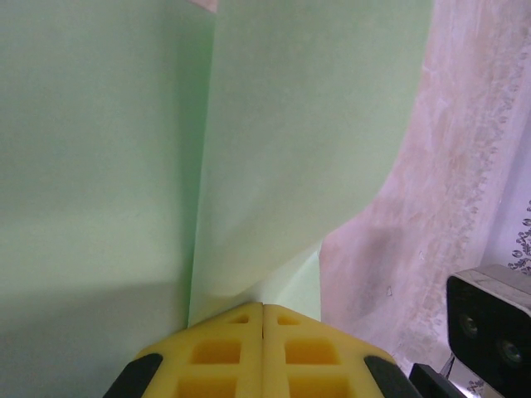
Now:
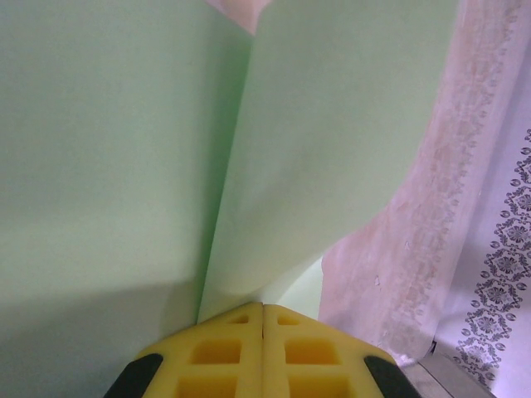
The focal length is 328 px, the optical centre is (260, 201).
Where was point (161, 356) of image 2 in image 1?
on the gripper
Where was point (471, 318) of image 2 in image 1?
hidden
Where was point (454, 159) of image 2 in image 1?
[471, 166]
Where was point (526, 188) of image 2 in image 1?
out of view
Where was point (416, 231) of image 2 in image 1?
[432, 240]
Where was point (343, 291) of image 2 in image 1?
[354, 301]
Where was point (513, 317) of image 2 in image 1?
out of view
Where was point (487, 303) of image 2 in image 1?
hidden
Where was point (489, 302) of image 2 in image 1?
hidden
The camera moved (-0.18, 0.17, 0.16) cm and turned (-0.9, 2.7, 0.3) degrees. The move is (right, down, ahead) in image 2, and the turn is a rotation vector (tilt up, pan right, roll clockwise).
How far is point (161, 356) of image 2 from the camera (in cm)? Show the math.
Same point in image 1: it moves with the camera, so can't triangulate
Estimated depth ≈ 6.4 cm
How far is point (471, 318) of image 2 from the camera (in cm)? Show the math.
Same point in image 1: hidden, so can't triangulate
Estimated depth ≈ 62.0 cm
